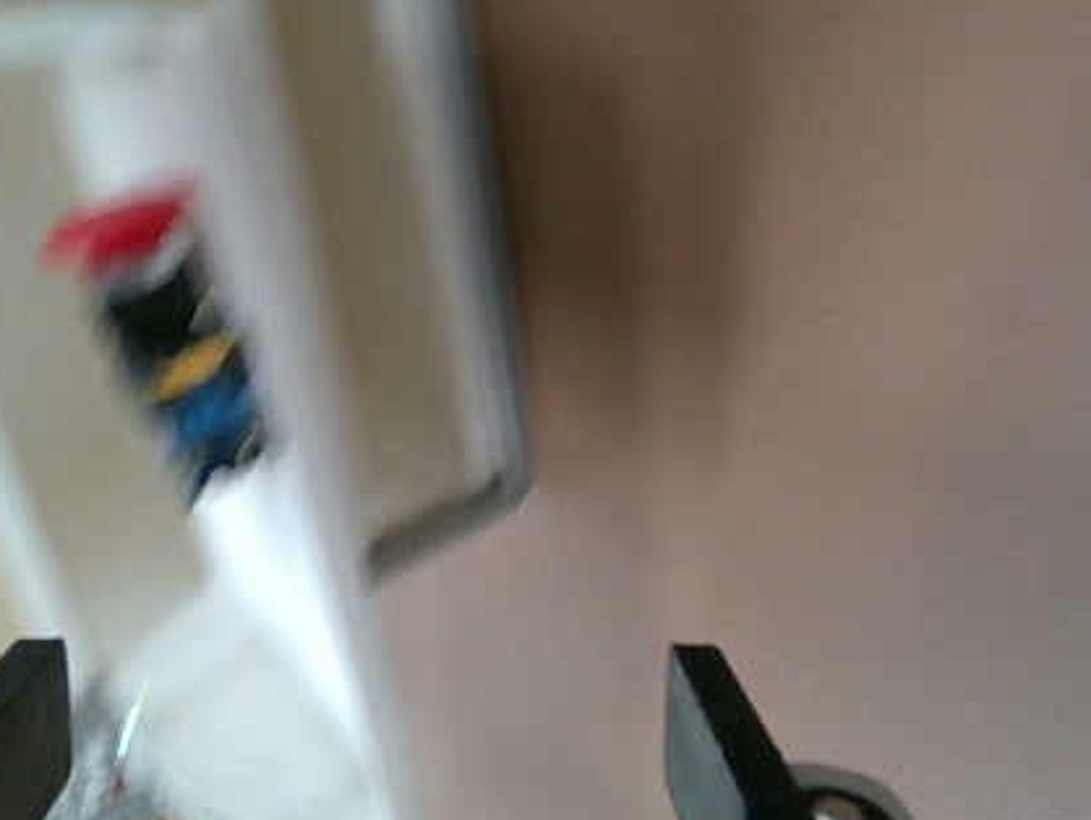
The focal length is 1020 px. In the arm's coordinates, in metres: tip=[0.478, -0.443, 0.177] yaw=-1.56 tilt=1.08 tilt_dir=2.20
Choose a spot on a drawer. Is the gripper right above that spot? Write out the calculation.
Drawer: at (437, 202)
Where the gripper would land: (1002, 324)
Error right in the picture ≈ -0.219 m
Error up in the picture ≈ -0.059 m, ignoring height (the point only appears above the landing spot because of the viewpoint)
Picture right, in the arm's axes = (cos(yaw), sin(yaw)) = (cos(-1.56), sin(-1.56)) = (0.011, -1.000)
Picture up, in the arm's axes = (-sin(yaw), cos(yaw)) = (1.000, 0.011)
Move = error right · picture right + error up · picture up = -0.219 · (0.011, -1.000) + (-0.059) · (1.000, 0.011) = (-0.061, 0.218) m
Target = tip + move = (0.478, -0.443) + (-0.061, 0.218) = (0.417, -0.225) m
Length of the move = √((-0.061)² + 0.218²) = 0.226 m
Lined up (within 0.02 m)? 0.226 ≥ 0.02, so no
